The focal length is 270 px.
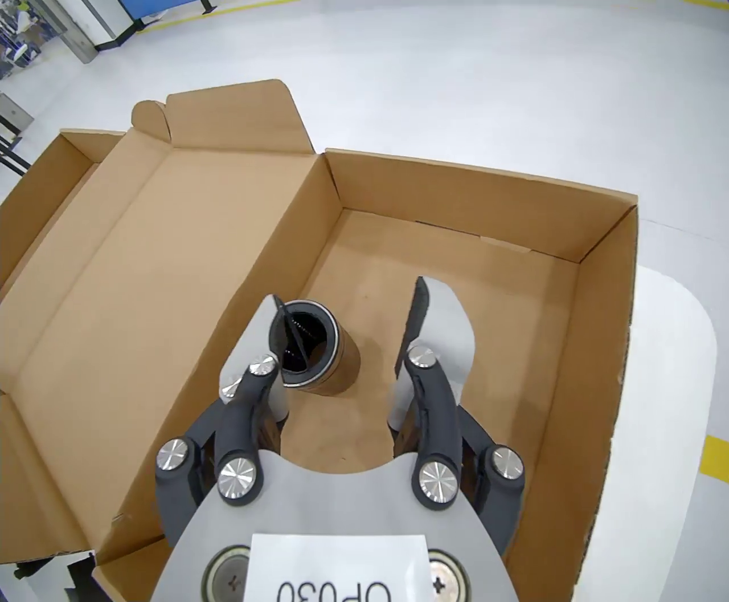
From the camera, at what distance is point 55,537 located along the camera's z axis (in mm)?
144

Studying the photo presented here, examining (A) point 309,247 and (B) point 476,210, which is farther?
(A) point 309,247

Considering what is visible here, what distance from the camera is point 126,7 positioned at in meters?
2.856

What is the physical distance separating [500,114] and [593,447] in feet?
4.837

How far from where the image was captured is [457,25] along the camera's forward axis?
58.49 inches

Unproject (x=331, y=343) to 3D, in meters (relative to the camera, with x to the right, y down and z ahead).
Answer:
(-0.009, 0.026, 0.148)

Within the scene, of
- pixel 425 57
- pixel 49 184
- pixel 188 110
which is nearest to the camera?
pixel 188 110

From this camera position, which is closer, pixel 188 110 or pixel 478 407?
pixel 478 407

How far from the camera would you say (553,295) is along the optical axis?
192 millimetres

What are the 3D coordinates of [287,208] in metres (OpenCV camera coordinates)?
(-0.045, -0.064, 0.206)

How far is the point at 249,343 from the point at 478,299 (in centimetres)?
17.1

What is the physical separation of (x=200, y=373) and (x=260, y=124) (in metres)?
0.205

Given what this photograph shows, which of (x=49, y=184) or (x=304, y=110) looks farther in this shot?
(x=304, y=110)

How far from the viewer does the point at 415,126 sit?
126.2 centimetres

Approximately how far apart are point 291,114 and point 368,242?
0.390 ft

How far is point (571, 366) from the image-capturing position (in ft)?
0.530

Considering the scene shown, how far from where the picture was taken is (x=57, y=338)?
0.230 meters

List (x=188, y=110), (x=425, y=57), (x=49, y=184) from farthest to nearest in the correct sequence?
(x=425, y=57) → (x=49, y=184) → (x=188, y=110)

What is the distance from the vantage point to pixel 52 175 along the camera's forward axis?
41.7cm

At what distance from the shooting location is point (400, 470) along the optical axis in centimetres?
6.2

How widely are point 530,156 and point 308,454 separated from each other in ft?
4.127

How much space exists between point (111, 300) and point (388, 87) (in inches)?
66.16

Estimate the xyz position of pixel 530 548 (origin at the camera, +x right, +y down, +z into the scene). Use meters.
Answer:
(0.092, 0.126, 0.127)
